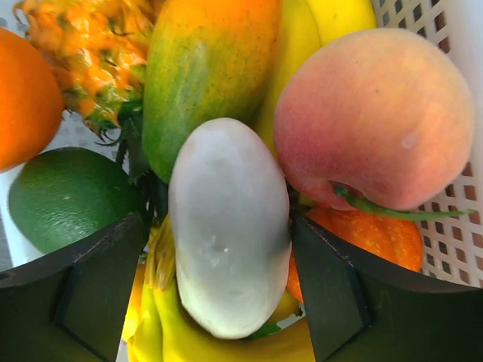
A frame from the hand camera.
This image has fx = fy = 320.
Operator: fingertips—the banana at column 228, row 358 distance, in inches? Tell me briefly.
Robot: The banana at column 228, row 358 is located 3.0 inches from the end effector's fingertips.
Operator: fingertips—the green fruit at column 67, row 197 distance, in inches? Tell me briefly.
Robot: The green fruit at column 67, row 197 is located 3.1 inches from the end effector's fingertips.
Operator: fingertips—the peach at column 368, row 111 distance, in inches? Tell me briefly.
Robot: The peach at column 368, row 111 is located 3.1 inches from the end effector's fingertips.
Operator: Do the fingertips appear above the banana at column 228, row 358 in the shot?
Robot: Yes.
